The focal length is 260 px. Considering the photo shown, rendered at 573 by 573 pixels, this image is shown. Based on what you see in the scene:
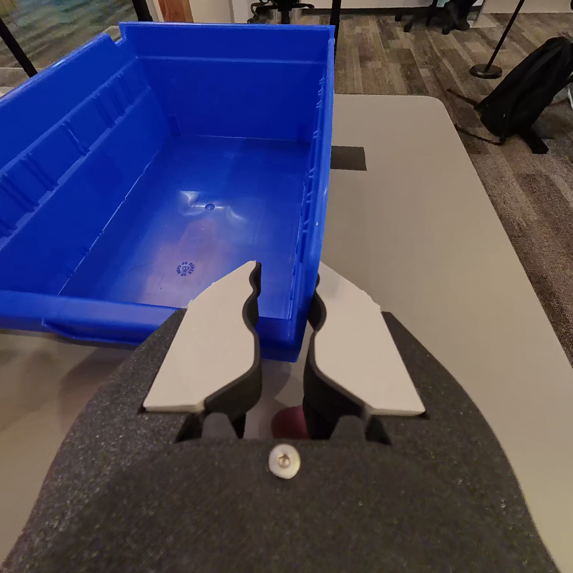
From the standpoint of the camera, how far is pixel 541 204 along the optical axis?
130.0 cm

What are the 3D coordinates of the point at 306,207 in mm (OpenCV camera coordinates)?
(12, -46, 151)

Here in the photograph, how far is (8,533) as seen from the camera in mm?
127

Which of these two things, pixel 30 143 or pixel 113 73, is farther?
pixel 113 73

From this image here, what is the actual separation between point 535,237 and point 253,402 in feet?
5.279

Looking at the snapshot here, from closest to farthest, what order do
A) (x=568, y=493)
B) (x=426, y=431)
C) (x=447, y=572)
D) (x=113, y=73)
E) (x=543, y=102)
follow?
(x=447, y=572)
(x=426, y=431)
(x=568, y=493)
(x=113, y=73)
(x=543, y=102)

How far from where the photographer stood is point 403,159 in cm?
29.6

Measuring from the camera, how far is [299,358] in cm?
17.4

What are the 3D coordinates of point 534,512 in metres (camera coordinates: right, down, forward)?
(0.125, 0.114, 0.131)

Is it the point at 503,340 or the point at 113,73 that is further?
the point at 113,73

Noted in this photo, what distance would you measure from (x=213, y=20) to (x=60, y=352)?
13.703 feet

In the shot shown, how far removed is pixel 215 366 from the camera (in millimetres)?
71

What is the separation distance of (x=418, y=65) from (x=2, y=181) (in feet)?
10.418

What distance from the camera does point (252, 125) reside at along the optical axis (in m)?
0.301

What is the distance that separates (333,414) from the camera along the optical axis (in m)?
0.072

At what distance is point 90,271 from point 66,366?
77 millimetres

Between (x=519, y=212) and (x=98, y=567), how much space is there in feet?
5.727

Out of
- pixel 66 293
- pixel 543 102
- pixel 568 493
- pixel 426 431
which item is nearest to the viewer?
pixel 426 431

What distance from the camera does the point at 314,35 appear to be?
0.234 meters

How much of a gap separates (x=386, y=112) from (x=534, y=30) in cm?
422.8

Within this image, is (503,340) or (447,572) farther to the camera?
(503,340)

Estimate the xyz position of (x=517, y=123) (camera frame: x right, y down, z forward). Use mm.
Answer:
(1383, -974, 1554)

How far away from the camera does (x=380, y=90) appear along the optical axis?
2.040 metres
